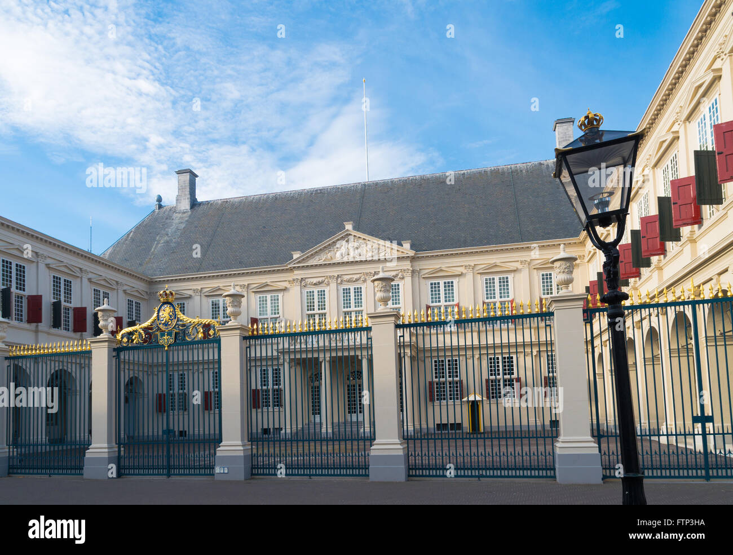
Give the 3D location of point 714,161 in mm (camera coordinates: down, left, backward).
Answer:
(-2344, -7059, -12609)

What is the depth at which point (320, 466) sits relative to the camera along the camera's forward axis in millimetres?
11117

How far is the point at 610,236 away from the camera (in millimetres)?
23391

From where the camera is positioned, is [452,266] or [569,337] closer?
[569,337]

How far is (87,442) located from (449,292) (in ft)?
67.3

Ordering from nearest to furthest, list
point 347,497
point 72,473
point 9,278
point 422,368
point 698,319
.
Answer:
point 347,497 < point 72,473 < point 698,319 < point 9,278 < point 422,368

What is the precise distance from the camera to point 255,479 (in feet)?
37.2

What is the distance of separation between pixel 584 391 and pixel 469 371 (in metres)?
17.7

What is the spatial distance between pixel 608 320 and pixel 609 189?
105 cm

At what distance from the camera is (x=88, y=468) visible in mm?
12531

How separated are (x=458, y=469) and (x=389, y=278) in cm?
346

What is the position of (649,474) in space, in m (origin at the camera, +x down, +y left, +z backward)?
(3.00, -4.31, -9.47)

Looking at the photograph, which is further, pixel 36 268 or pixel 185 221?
pixel 185 221

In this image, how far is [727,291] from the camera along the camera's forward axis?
9.52 meters

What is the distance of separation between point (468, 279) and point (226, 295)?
20578mm

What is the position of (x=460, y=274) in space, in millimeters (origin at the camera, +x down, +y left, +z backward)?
(-139, -4665, -30719)

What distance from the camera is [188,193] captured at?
39000 mm

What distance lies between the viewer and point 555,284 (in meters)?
29.6

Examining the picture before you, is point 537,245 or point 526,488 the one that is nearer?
point 526,488

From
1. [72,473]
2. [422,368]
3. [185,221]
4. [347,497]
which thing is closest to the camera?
[347,497]

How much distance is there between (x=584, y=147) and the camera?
5047mm

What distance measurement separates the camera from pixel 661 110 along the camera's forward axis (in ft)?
56.9
